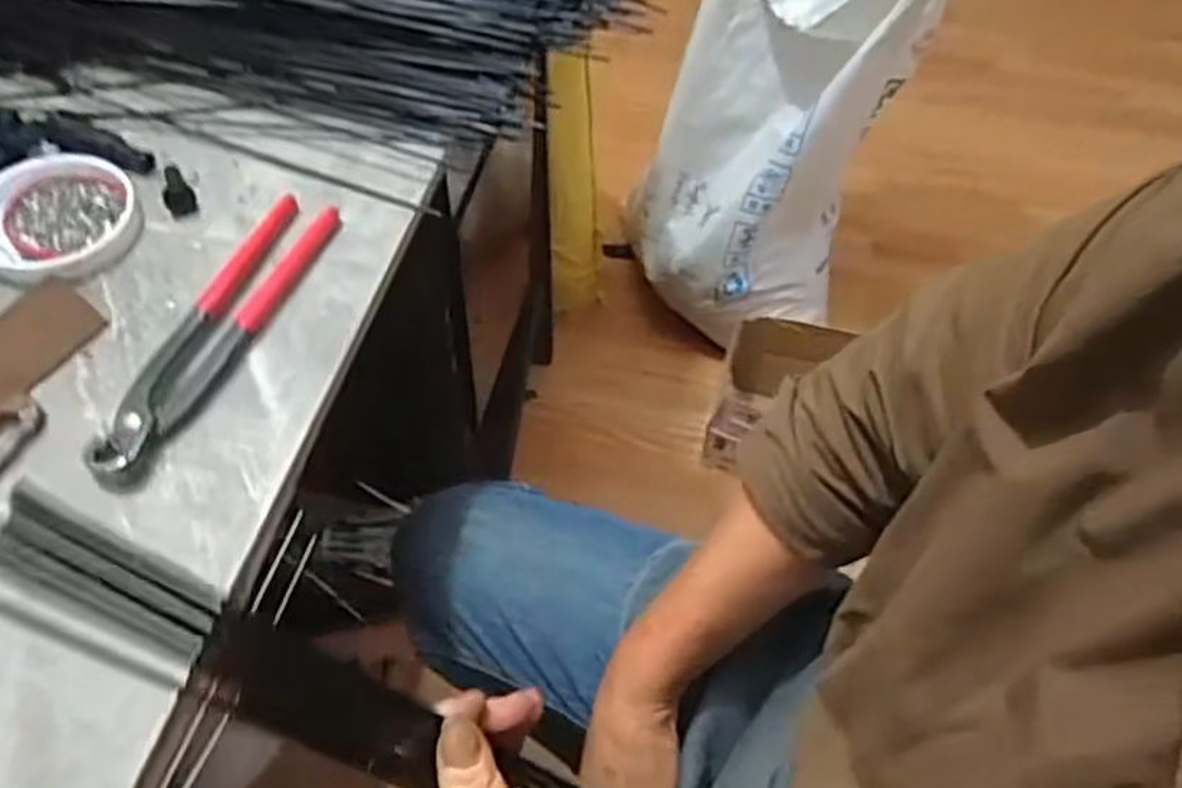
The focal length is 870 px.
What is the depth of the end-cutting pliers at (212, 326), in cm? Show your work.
Edge pixels: (323, 208), (102, 487)
Physical size across the line of sight ≈ 18.6 cm
Apparent size = √((323 - 102)² + (487 - 208)²) = 356 px
Depth = focal length × physical size / apparent size = 870 × 18.6 / 356 = 45.5 cm
